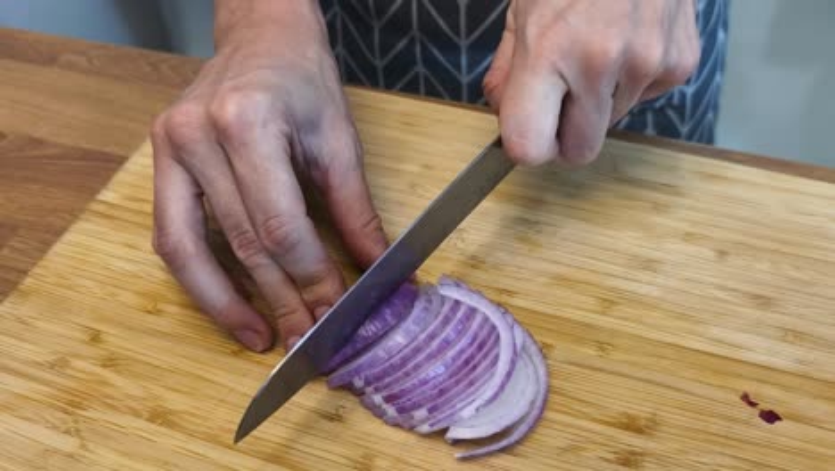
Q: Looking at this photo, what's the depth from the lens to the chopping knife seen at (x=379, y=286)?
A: ~657 mm.
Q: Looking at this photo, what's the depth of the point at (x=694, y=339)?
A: ~668 mm.
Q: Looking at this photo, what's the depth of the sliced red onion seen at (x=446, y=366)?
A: ~653 mm.
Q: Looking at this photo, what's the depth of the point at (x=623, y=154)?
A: ~748 mm.
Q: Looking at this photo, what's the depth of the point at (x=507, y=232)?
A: ~719 mm.
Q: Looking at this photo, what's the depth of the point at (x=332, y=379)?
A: ~658 mm.
